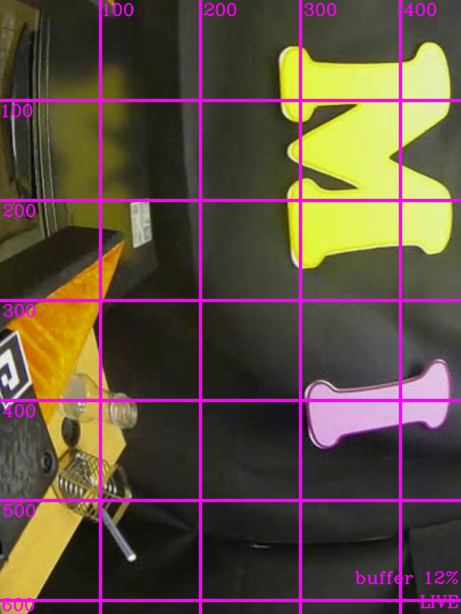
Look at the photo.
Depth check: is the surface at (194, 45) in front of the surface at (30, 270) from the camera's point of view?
Nope.
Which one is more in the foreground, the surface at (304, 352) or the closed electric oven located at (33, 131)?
The closed electric oven located at (33, 131).
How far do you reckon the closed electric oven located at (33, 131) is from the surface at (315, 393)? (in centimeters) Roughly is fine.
63 cm.
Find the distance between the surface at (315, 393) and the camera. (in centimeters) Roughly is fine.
73 cm.
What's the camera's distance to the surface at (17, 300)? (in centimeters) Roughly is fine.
9 cm.
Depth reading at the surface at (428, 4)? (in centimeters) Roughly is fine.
43 cm.
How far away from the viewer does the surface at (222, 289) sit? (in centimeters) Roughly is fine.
67 cm.
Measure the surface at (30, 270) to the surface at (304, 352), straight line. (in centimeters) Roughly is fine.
63 cm.
